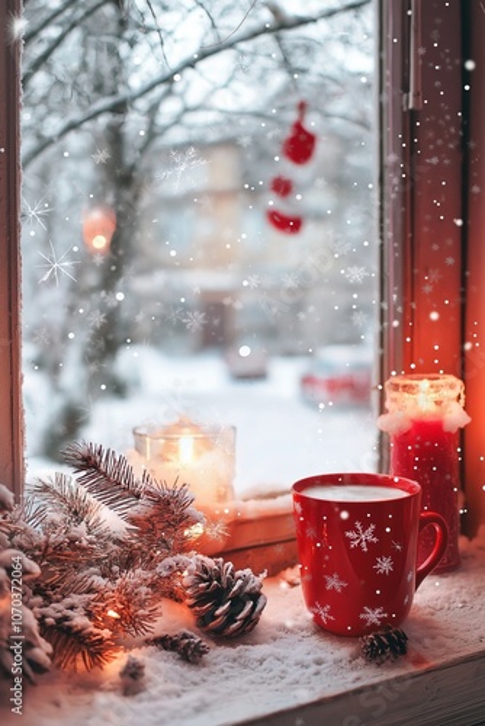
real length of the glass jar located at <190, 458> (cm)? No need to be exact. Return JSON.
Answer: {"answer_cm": 9}
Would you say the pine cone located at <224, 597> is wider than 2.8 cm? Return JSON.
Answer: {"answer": true}
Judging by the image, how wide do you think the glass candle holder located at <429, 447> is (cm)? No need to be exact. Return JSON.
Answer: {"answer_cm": 6}
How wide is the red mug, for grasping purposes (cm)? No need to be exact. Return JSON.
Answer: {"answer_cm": 12}
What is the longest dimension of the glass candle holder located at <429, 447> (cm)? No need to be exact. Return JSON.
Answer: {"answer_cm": 17}
